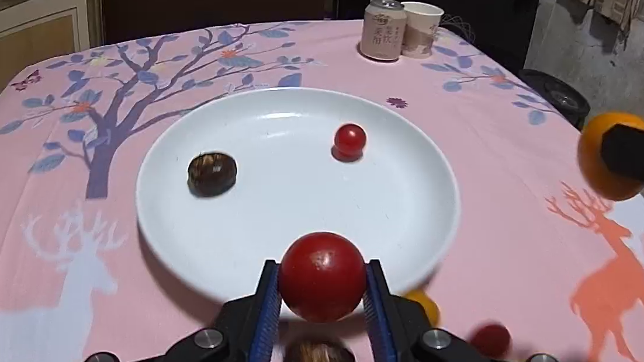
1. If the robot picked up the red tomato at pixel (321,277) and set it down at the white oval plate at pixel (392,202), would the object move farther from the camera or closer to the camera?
Farther
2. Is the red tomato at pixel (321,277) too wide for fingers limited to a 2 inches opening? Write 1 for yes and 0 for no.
0
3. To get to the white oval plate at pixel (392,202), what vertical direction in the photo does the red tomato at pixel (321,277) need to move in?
Up
